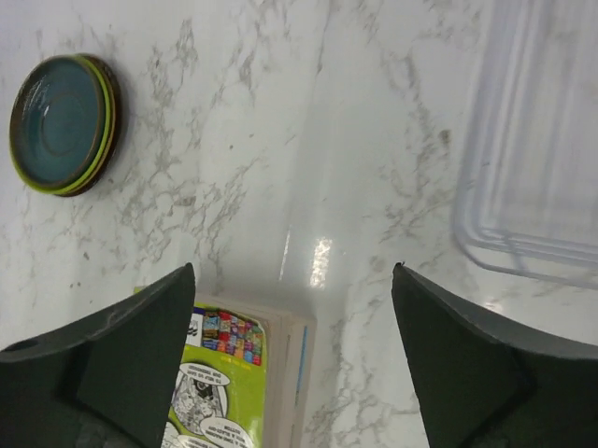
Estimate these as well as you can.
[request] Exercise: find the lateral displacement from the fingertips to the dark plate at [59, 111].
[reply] left: 25.6 centimetres
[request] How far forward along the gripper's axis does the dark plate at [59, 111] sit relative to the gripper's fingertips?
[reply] around 27.2 centimetres
